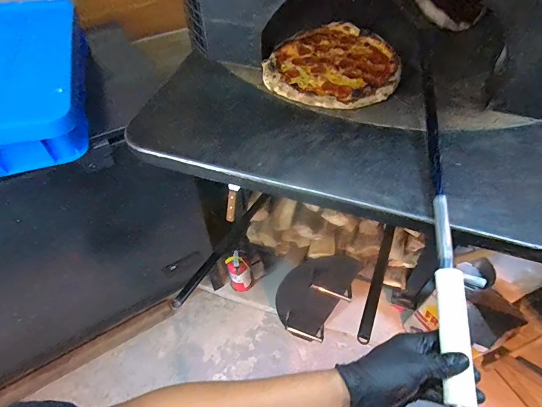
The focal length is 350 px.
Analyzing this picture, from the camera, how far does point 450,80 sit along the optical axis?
70.6 centimetres

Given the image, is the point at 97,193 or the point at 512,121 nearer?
the point at 512,121

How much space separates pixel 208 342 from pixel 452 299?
4.322ft

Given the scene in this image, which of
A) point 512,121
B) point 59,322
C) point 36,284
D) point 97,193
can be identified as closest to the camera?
point 512,121

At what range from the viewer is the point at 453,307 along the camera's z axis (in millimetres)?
425

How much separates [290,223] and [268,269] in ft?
1.607

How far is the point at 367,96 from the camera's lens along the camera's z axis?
25.87 inches

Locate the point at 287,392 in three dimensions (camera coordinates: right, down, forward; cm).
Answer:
(1.9, 20.9, 38.2)

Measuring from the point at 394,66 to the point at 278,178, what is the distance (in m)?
0.375

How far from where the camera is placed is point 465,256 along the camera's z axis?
1.160 metres

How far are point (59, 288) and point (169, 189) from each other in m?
0.491

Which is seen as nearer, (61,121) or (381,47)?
(61,121)

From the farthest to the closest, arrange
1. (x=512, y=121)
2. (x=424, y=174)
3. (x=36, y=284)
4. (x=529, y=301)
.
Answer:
1. (x=529, y=301)
2. (x=36, y=284)
3. (x=512, y=121)
4. (x=424, y=174)

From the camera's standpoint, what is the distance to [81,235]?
41.55 inches

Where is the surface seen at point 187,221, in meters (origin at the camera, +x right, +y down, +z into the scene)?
(-0.301, 0.066, 1.252)

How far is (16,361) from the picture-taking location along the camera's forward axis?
1.167m

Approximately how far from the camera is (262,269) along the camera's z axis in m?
1.579

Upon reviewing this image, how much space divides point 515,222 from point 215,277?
122.8cm

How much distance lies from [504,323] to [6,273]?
1693 mm

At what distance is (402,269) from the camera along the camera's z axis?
51.32 inches

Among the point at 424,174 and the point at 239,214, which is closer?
the point at 424,174

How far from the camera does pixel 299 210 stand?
1151 mm

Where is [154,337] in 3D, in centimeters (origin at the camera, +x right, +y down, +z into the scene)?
(-51.7, 59.5, 153.3)
